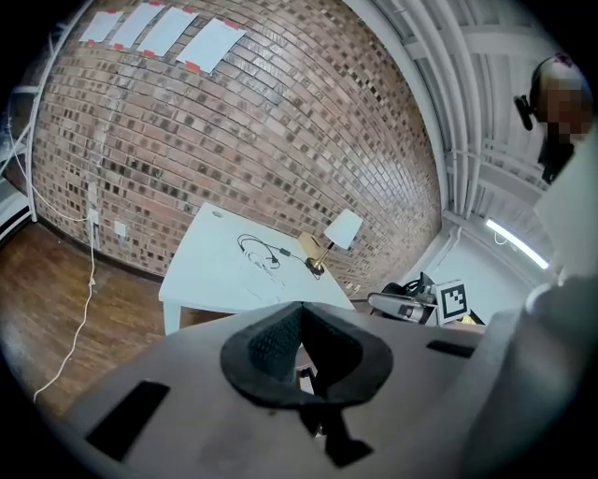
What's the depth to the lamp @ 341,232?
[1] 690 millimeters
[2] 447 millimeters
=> 1
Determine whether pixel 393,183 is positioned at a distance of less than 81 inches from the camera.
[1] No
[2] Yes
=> 2
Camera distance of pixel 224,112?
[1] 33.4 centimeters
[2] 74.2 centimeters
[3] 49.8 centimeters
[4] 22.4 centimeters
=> 3
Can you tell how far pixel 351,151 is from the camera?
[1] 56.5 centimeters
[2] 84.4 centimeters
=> 2
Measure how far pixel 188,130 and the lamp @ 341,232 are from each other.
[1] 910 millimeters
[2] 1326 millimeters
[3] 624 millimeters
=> 1
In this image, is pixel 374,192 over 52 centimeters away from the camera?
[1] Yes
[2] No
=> 1
